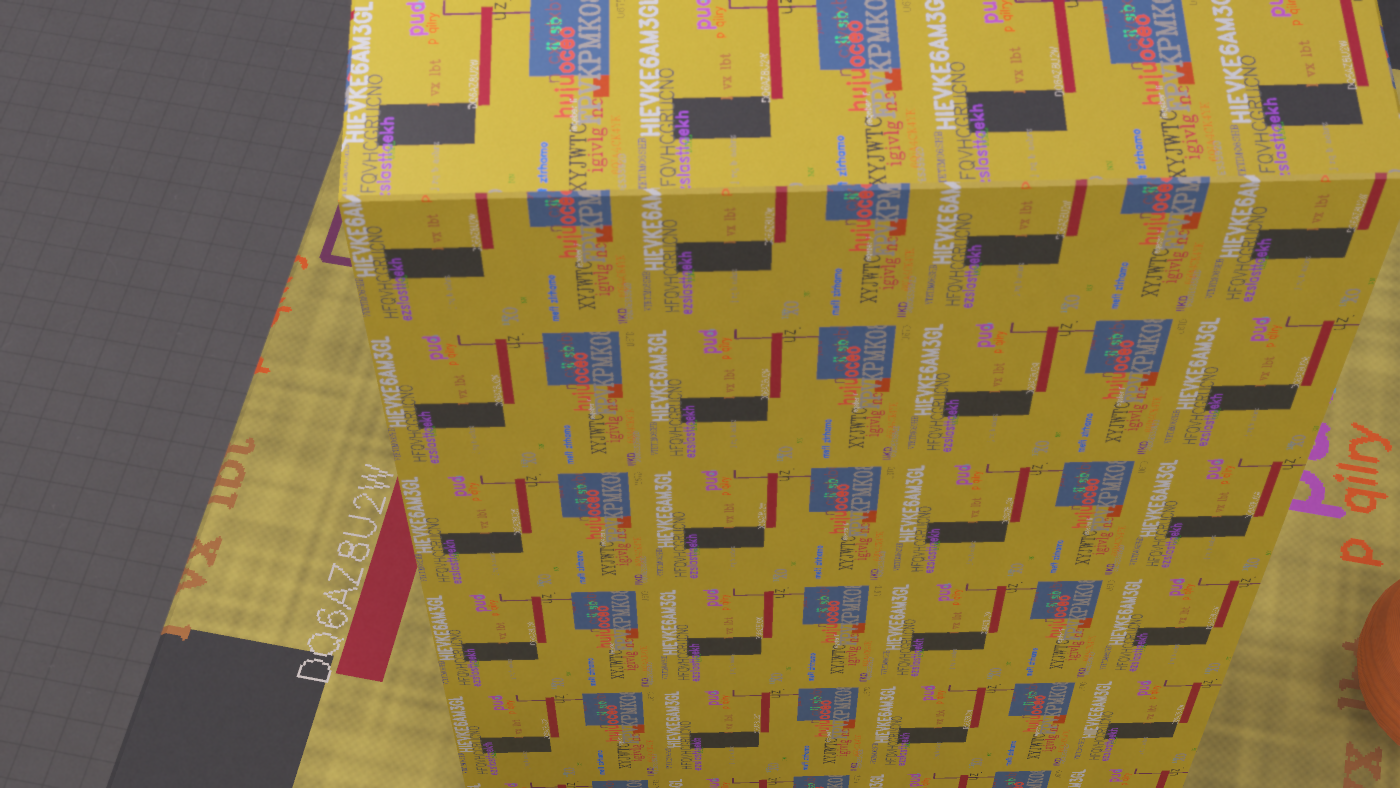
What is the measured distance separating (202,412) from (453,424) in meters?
0.998

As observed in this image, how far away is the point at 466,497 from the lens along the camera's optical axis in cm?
54.0

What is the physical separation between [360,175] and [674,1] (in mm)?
69

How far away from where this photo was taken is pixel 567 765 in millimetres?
659

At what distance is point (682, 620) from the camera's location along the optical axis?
1.938 ft

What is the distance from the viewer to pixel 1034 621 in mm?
595

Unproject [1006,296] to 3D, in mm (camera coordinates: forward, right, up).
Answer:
(480, 58, 19)

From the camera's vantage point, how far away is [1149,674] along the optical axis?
0.621m

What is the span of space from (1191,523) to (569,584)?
140 mm

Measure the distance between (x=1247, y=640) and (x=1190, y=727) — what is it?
71 millimetres

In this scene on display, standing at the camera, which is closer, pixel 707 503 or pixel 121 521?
pixel 707 503

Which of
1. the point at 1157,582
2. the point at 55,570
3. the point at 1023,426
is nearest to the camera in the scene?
the point at 1023,426

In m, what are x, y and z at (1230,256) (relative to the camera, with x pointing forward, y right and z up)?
(0.470, 0.099, 0.026)

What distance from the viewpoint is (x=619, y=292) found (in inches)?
18.73

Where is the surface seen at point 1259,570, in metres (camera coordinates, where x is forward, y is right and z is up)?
(0.576, 0.128, -0.040)

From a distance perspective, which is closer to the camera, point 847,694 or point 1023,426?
point 1023,426

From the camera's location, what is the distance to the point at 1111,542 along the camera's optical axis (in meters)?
0.563

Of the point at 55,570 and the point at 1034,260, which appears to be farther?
the point at 55,570

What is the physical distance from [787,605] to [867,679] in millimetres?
45

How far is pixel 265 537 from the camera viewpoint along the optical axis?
2.399 ft

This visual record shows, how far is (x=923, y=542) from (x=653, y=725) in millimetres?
112

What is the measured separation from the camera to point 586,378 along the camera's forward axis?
50.1 cm

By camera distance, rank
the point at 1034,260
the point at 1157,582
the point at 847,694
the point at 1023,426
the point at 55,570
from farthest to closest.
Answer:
the point at 55,570, the point at 847,694, the point at 1157,582, the point at 1023,426, the point at 1034,260
